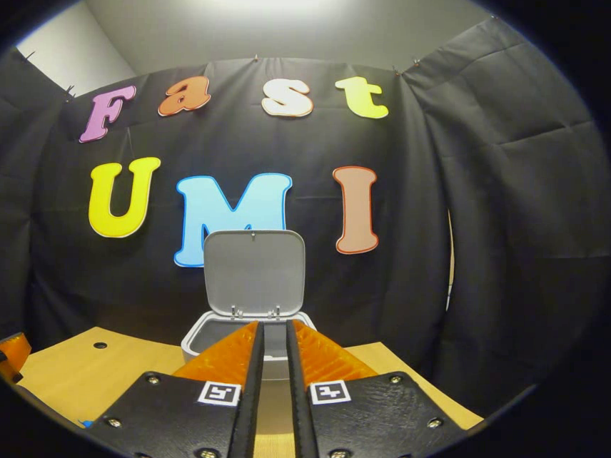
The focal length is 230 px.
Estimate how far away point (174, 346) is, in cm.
63.4
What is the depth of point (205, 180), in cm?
63.1
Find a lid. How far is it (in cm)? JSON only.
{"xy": [252, 258], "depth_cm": 41.1}
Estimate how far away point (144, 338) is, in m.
0.638
